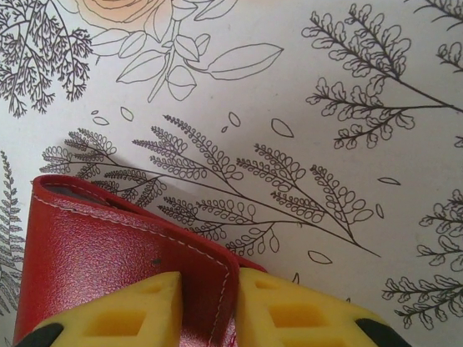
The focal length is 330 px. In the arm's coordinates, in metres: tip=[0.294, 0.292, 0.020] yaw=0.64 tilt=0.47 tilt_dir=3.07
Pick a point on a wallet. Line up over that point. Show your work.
Wallet: at (102, 245)
Going straight down, the gripper lands at: (207, 284)
Gap right in the picture ≈ -0.029 m
Gap up in the picture ≈ 0.011 m
Picture right, in the arm's axes = (cos(yaw), sin(yaw)) = (cos(0.64), sin(0.64)) = (0.802, 0.597)
Picture up, in the arm's axes = (-sin(yaw), cos(yaw)) = (-0.597, 0.802)
Move = gap right × picture right + gap up × picture up = -0.029 × (0.802, 0.597) + 0.011 × (-0.597, 0.802) = (-0.030, -0.008) m
Goal = tip + move = (0.294, 0.292) + (-0.030, -0.008) = (0.264, 0.284) m
Length of the move = √((-0.030)² + (-0.008)²) = 0.031 m
Already lined up (within 0.02 m)? 0.031 ≥ 0.02, so no
